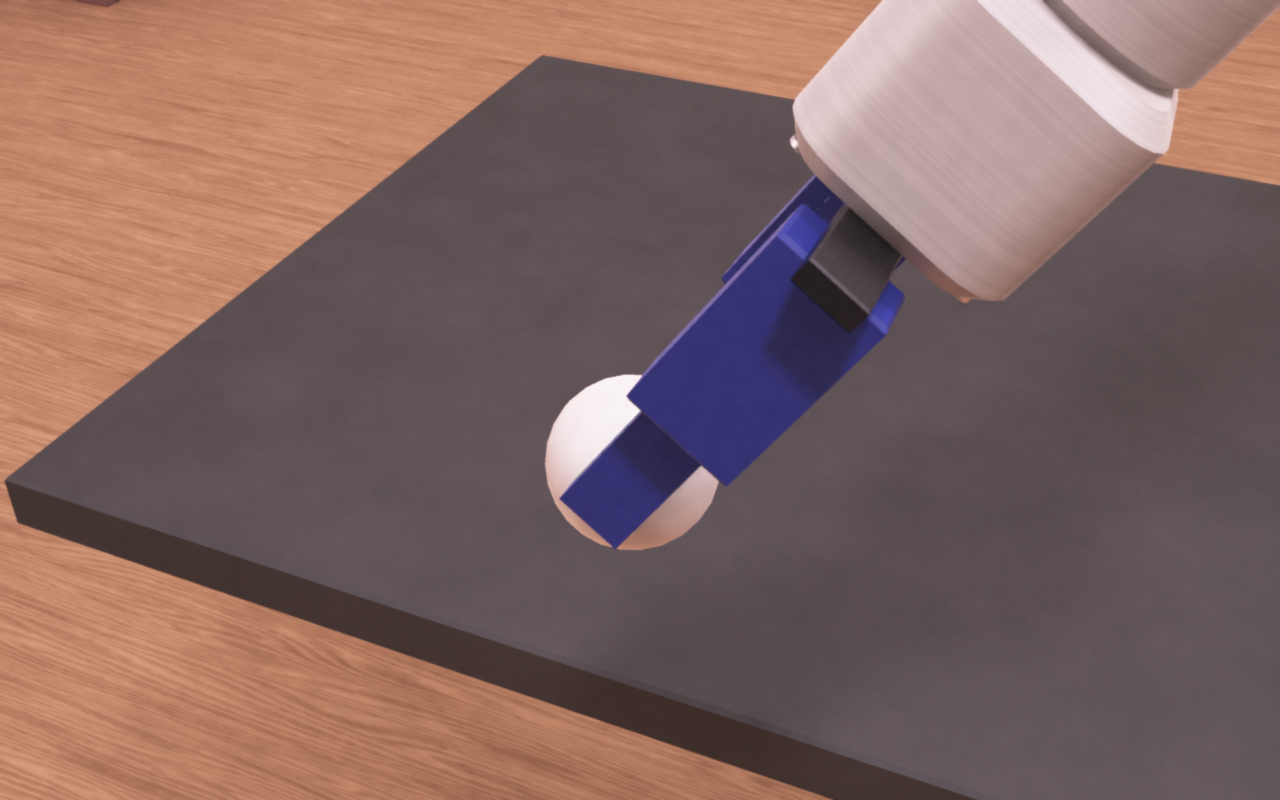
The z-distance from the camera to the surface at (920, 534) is 27.5 in.
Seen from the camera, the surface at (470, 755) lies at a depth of 58.9 in.
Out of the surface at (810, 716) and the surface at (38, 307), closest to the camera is the surface at (810, 716).
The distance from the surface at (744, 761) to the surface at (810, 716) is 1.3 in.
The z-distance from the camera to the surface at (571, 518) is 14.0 in.
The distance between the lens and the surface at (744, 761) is 24.6 in.
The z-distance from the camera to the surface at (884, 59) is 10.8 in.
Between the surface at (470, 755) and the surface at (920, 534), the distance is 35.0 in.
